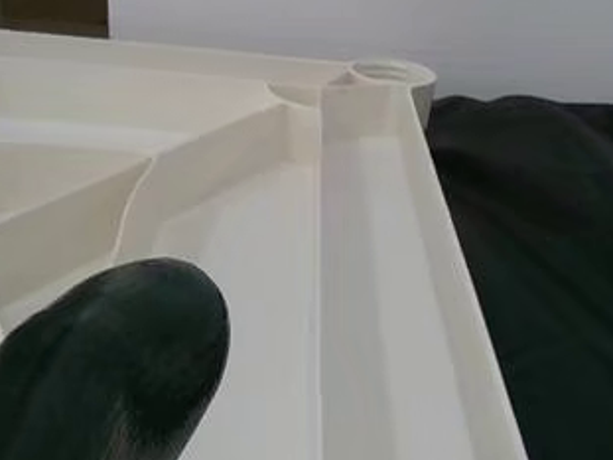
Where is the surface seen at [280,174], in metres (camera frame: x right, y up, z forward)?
(-0.011, 0.027, 0.396)

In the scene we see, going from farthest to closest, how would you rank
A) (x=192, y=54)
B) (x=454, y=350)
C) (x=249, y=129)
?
(x=192, y=54) > (x=249, y=129) > (x=454, y=350)

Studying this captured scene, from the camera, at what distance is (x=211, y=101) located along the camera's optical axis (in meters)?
0.457

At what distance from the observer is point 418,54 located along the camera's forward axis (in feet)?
1.788

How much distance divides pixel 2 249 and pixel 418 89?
0.275 meters

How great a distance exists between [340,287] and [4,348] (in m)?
0.218

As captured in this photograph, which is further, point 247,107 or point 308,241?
point 247,107

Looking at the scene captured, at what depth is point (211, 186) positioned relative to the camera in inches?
14.68

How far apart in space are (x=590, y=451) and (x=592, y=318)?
0.081 metres

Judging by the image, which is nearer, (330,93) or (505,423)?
(505,423)

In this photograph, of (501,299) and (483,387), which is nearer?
(483,387)

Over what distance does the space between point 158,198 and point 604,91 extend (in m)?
0.360

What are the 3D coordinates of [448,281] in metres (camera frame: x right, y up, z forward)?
(0.051, -0.018, 0.283)

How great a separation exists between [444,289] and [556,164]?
7.69 inches

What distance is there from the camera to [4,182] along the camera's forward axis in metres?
0.351

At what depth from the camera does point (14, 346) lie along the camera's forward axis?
74mm

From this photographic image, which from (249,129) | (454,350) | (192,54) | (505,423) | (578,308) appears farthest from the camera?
(192,54)

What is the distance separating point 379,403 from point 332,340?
0.109ft

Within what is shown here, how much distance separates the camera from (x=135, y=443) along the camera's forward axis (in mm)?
78

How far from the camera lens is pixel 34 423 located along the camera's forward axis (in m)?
0.066

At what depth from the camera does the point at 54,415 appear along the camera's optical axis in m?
0.067

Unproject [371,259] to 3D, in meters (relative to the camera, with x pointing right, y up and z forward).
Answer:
(0.025, -0.011, 0.307)

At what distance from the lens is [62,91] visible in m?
0.456
